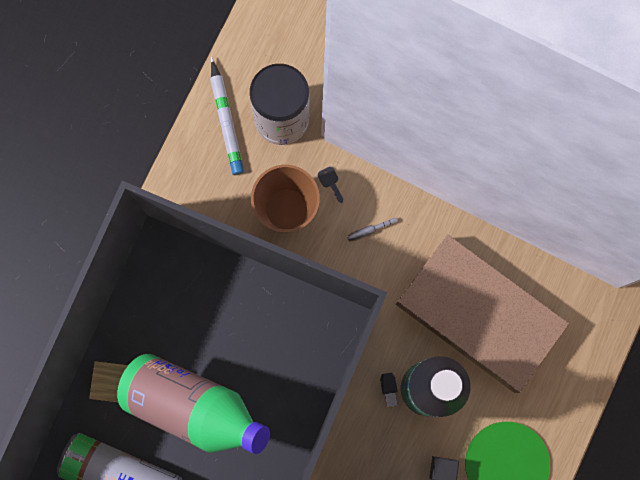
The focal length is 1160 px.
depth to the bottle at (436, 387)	1.2 metres
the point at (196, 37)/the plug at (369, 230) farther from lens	The point at (196, 37)
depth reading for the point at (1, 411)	2.1 metres
